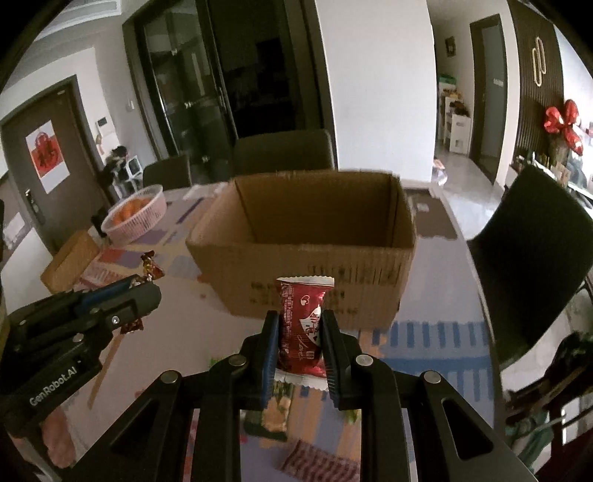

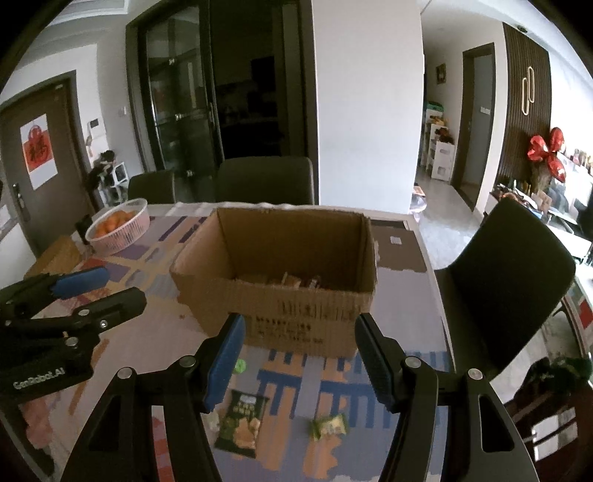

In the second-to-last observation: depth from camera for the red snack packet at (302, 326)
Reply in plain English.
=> The depth is 104 mm.
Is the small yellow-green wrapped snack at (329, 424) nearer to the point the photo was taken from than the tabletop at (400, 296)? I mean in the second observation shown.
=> Yes
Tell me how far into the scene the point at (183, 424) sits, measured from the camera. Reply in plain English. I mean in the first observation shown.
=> Its depth is about 50 mm.
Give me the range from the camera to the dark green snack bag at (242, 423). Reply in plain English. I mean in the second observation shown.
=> It's 207 mm away.
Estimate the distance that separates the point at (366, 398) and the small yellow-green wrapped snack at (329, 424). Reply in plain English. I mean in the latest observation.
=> They're about 61 mm apart.
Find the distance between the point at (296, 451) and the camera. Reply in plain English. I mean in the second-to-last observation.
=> Depth: 169 mm.
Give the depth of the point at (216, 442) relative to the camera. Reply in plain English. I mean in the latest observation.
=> 188 mm from the camera.
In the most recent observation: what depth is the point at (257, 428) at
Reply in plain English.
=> 204 mm.
